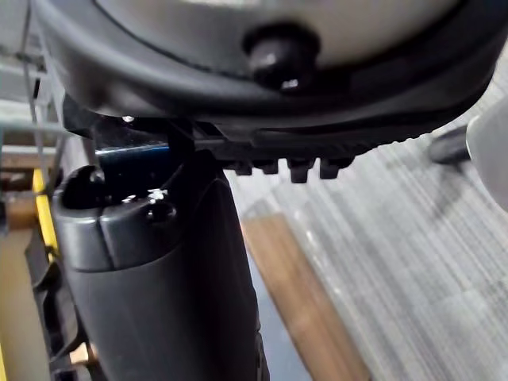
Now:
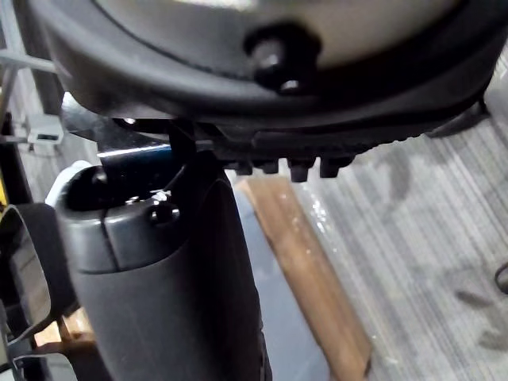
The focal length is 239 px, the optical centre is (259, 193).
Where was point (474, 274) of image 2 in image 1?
[455, 302]
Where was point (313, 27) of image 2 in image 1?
on the gripper
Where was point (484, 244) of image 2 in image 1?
[460, 273]
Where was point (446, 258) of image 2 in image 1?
[427, 286]
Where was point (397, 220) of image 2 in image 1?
[379, 249]
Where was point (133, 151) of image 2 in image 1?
moved
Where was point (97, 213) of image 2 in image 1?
on the gripper
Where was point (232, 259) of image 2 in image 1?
on the gripper
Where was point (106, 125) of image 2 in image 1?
on the gripper
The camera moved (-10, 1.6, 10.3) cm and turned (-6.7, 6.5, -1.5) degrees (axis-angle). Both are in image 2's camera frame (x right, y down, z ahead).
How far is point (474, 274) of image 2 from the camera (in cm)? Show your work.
Same point in image 1: (455, 302)
Lens distortion: small
Without the rotation = (455, 302) rotated by (6.7, -6.5, 1.5) degrees = (404, 267)
Parallax in x = 404 - 474 = -70 px
Pixels from centre = 404 - 259 = 145 px
Depth = (focal length * move right - pixels from centre * move ahead) / parallax = (239 * (-10) - 145 * 10.3) / (-70) = (-2390 - 1493.5) / (-70) = -3883.5 / (-70) = 55.5 cm
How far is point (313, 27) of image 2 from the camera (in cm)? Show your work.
Same point in image 1: it moves with the camera, so can't triangulate
Estimated depth ≈ 4.3 cm
